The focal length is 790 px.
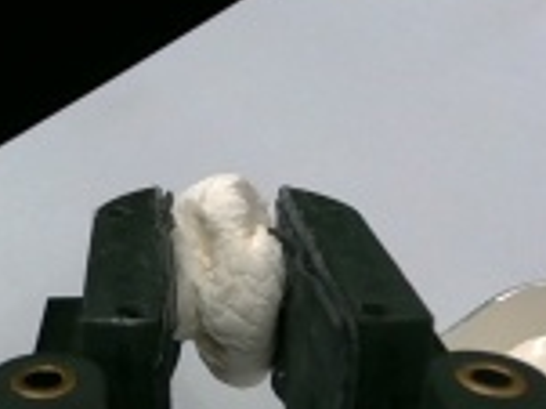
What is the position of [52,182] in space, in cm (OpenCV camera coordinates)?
(-12.9, -1.3, 44.8)

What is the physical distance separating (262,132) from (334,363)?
1.120 feet

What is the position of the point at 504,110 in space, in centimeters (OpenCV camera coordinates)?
(10.1, -4.2, 36.7)

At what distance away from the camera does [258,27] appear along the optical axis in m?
0.509

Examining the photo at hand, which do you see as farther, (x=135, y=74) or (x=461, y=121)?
(x=135, y=74)

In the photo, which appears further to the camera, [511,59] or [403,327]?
[511,59]

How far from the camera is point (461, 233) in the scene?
1.045ft

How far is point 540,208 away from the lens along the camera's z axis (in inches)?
12.41

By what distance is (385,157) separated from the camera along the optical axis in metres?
0.369

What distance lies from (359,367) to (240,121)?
362mm

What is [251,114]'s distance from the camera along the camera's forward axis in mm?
434

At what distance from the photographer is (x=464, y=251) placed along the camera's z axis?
0.311 meters

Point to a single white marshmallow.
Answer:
(225, 280)

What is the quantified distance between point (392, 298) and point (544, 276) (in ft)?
0.744

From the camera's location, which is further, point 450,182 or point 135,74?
point 135,74

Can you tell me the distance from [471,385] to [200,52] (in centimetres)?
45.7

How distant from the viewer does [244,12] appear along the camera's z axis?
1.746ft

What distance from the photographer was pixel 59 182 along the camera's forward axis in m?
0.446
